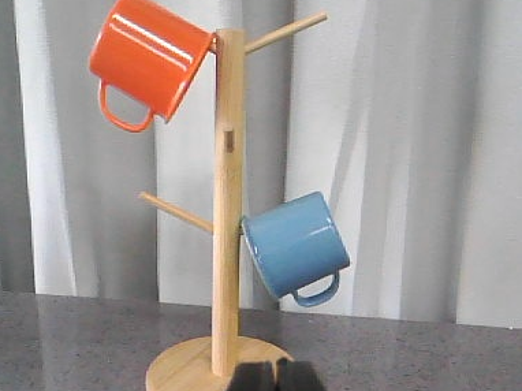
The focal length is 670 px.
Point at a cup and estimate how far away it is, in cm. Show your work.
Location: (295, 244)
Edges: (257, 270), (341, 238)
Apparent size = √((341 − 257)² + (270 − 238)²) = 90 px
Real size ≈ 6.8 cm
Distance = focal length × real size ÷ apparent size = 670 × 6.8 ÷ 90 = 50.6 cm
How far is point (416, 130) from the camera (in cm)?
62.6
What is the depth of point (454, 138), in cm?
63.5
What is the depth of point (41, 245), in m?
0.709
